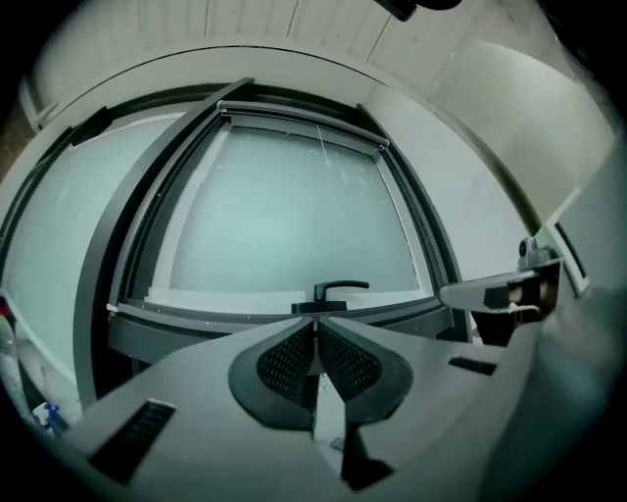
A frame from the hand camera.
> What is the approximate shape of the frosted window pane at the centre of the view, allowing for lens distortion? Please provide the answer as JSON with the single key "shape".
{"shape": "rectangular"}
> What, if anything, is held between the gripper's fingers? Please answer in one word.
Nothing
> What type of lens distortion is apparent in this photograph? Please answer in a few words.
Strong fisheye distortion
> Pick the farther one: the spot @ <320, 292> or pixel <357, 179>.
The more distant is pixel <357, 179>.
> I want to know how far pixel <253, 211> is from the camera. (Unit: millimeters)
Close to 374 millimeters.
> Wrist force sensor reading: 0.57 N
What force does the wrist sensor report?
The wrist sensor reports a force of 0.57 N.
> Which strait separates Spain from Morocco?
The Strait of Gibraltar separates Spain from Morocco.
